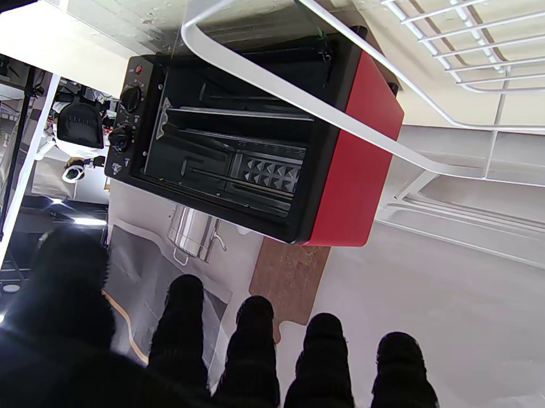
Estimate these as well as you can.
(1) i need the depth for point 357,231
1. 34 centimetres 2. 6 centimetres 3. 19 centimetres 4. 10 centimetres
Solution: 1. 34 centimetres
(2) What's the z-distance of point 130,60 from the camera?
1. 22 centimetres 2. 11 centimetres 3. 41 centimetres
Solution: 3. 41 centimetres
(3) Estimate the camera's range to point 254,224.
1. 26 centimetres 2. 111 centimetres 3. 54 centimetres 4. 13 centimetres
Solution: 1. 26 centimetres
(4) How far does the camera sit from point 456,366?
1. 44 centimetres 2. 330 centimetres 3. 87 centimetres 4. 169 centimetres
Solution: 1. 44 centimetres
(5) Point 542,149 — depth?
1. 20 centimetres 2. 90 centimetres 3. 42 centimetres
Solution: 3. 42 centimetres
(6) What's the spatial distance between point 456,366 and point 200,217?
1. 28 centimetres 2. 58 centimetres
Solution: 2. 58 centimetres
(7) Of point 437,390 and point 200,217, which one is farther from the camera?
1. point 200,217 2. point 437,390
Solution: 1. point 200,217
